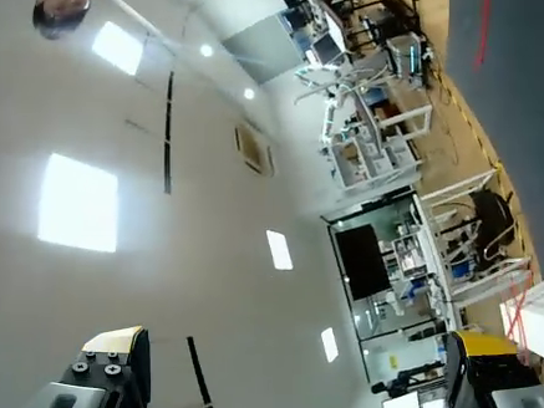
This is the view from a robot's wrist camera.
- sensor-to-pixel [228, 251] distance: 2.80 meters
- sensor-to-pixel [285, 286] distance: 3.66 meters
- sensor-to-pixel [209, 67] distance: 3.92 meters
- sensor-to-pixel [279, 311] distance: 3.25 meters
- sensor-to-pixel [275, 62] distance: 5.62 meters
